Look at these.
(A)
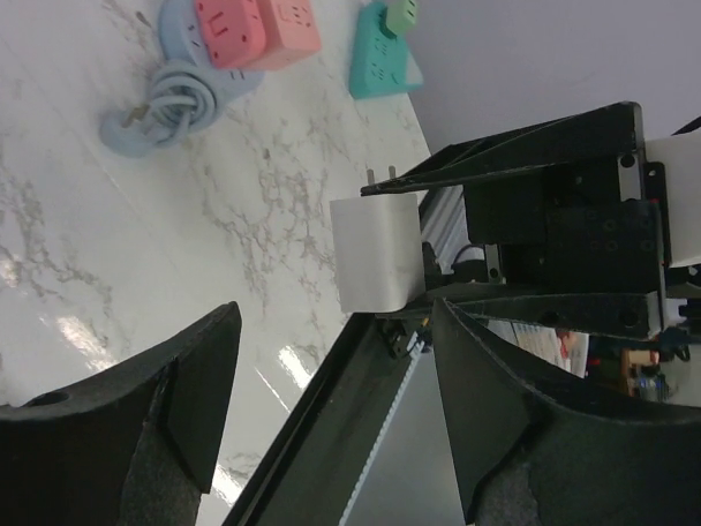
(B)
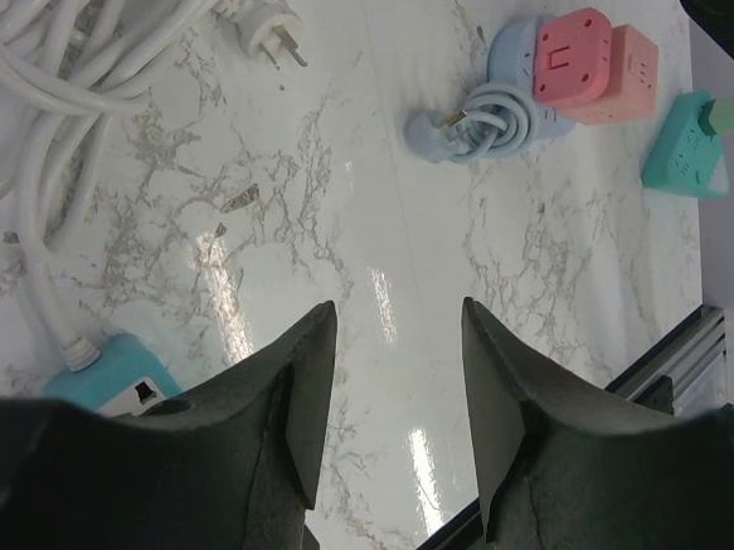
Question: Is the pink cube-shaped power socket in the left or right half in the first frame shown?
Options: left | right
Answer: left

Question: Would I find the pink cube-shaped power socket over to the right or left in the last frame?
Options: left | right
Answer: right

